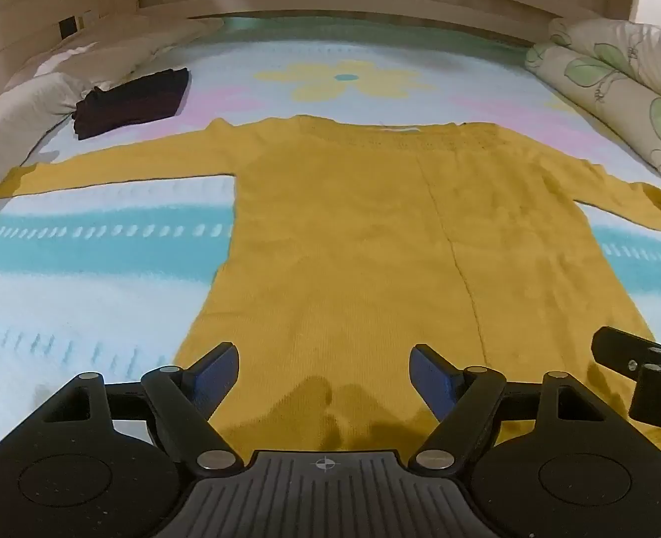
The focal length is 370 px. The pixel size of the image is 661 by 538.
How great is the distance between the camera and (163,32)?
722 mm

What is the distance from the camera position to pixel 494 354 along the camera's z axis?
22.5cm

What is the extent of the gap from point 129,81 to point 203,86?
157 mm

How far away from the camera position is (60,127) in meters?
0.458

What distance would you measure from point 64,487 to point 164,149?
1.397 ft

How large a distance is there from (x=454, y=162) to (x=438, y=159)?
0.062 ft

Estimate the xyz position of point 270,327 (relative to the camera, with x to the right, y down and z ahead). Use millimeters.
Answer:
(-38, 37, 236)

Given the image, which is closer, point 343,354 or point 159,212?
point 343,354

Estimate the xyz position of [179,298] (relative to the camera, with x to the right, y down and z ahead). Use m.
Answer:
(-0.110, 0.021, 0.256)

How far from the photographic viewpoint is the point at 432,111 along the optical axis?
514 millimetres

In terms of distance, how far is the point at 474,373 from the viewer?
0.104 metres

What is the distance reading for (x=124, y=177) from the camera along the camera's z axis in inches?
14.46

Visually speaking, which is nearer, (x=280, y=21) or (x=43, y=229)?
(x=43, y=229)

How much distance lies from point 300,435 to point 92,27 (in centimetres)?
104.9

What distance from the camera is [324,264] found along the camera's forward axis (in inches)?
10.81

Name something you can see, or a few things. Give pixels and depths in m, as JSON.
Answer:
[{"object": "pale pillows", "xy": [41, 97], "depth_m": 0.407}, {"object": "bed sheet", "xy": [80, 252], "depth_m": 0.285}, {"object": "folded dark garment", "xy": [135, 102], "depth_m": 0.494}]

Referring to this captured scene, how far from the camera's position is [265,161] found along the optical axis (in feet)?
1.222
